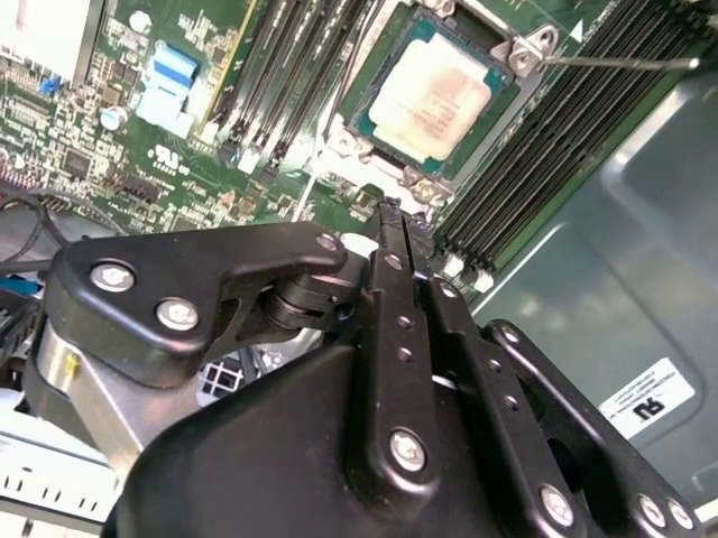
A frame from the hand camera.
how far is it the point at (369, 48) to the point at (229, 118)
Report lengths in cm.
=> Approximately 6.8 cm.
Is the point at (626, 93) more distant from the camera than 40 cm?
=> no
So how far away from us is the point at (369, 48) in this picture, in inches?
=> 7.4 in or so.
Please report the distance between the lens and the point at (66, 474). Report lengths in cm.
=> 22.5 cm.
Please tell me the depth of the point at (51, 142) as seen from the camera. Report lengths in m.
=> The camera is 0.212 m from the point at (51, 142).
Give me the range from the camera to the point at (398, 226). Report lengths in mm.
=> About 153 mm from the camera.
